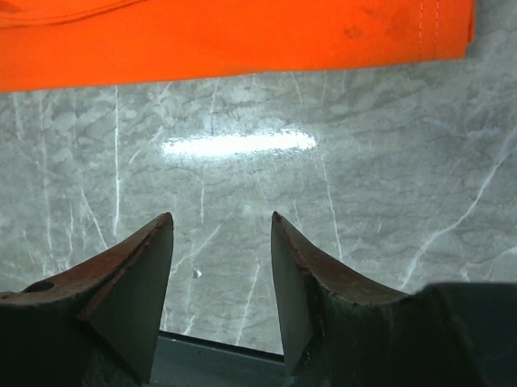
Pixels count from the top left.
Prompt: How far sideways must you move the gripper to be aligned with the orange cloth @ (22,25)?
Response: Left by 14.1 centimetres.

Prompt: Forward gap along the gripper's axis between gripper tips and the orange cloth?
Response: 15.5 centimetres.

